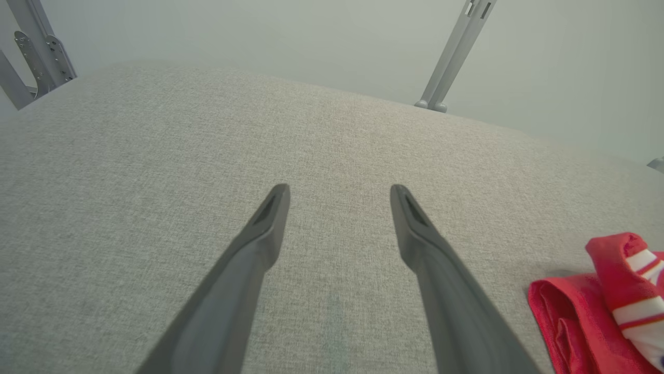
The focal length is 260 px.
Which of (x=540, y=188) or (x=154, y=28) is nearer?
(x=540, y=188)

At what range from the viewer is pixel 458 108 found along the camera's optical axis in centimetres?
68.6

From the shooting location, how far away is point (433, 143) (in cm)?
29.7

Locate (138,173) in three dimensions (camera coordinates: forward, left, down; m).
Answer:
(0.189, 0.150, -0.005)

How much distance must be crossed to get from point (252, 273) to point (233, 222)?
0.113 m

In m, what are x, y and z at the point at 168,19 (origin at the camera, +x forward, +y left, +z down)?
(0.534, 0.364, -0.352)

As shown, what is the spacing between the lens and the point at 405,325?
0.503ft

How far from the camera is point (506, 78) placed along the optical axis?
616 mm

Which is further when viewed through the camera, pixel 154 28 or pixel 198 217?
pixel 154 28

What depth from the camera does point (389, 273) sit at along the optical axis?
0.173 meters

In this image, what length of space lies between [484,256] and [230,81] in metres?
0.328

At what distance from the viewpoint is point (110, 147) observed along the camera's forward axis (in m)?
0.204

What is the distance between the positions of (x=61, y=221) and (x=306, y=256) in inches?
6.39

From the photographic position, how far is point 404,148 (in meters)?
0.276

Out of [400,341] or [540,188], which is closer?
[400,341]

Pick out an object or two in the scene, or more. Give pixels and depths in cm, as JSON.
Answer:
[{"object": "garment", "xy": [570, 317], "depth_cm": 15.7}]

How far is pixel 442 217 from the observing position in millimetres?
217

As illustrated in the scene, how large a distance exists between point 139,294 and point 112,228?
0.052 meters
